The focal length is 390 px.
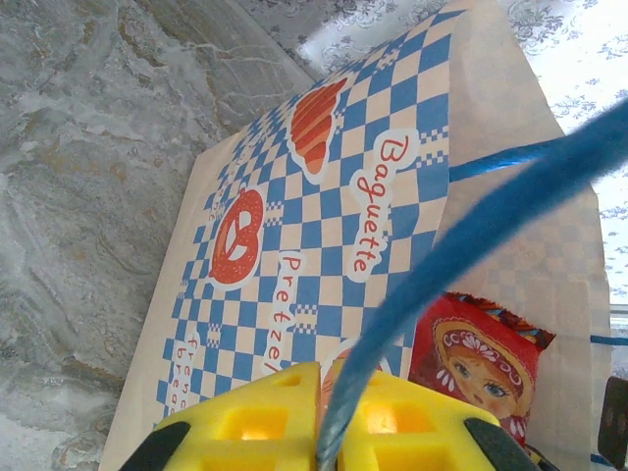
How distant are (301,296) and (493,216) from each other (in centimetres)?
12.0

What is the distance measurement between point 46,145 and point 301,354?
0.26m

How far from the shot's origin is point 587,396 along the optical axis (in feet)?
0.83

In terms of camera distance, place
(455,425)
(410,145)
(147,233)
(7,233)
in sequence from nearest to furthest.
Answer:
(455,425), (410,145), (7,233), (147,233)

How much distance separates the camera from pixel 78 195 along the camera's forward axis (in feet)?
0.96

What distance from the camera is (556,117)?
0.44 m

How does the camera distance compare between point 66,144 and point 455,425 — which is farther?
point 66,144

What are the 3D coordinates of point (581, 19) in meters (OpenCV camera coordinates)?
(0.238, -0.197, 0.346)

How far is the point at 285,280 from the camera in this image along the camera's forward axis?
0.16m

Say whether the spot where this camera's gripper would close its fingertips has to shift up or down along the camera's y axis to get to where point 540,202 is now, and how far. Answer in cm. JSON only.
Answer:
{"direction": "up", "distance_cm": 3.8}

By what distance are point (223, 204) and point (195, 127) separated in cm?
17.3

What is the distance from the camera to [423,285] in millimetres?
44

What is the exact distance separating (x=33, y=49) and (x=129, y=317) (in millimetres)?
213

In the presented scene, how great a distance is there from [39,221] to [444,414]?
12.18 inches

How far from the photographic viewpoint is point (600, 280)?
25.1 centimetres

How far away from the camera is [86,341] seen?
28.8cm

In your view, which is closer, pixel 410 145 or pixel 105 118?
pixel 410 145

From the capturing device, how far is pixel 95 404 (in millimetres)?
287

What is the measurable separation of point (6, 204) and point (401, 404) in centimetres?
30.6

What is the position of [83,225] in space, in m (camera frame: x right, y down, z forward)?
(-0.181, -0.008, 0.294)

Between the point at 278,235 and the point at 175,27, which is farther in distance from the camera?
the point at 175,27

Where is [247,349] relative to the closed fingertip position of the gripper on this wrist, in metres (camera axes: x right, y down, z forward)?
(-0.032, 0.015, 0.076)

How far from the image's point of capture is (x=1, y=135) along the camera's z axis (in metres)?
0.27

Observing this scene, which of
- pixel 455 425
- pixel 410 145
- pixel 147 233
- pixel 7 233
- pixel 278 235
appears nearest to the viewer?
pixel 455 425

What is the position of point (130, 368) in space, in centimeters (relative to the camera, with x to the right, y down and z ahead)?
(-13.7, 9.7, 27.9)

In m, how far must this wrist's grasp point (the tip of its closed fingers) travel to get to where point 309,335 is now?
0.06

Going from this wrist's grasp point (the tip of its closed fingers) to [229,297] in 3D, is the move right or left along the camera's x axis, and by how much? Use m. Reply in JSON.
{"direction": "left", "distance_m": 0.045}
